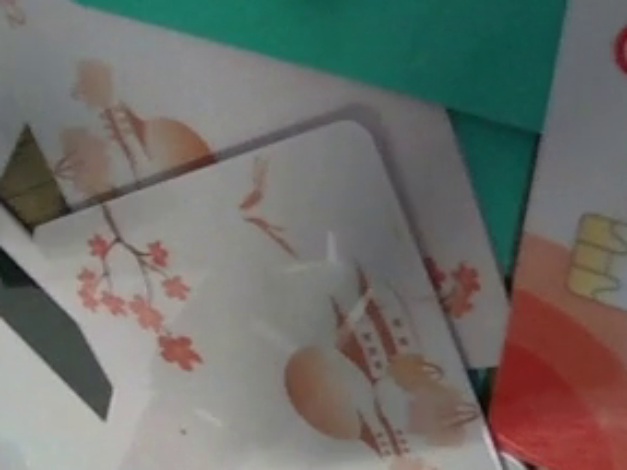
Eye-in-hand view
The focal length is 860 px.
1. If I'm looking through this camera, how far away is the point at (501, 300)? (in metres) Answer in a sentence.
The point at (501, 300) lies at roughly 0.085 meters from the camera.
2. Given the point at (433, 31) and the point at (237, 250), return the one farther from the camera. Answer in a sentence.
Depth comparison of the point at (433, 31) and the point at (237, 250): the farther is the point at (237, 250).
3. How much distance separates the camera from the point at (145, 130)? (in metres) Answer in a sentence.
From the viewpoint of this photo, the point at (145, 130) is 0.102 meters away.
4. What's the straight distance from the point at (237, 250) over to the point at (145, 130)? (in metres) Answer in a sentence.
distance from the point at (237, 250) to the point at (145, 130) is roughly 0.017 meters
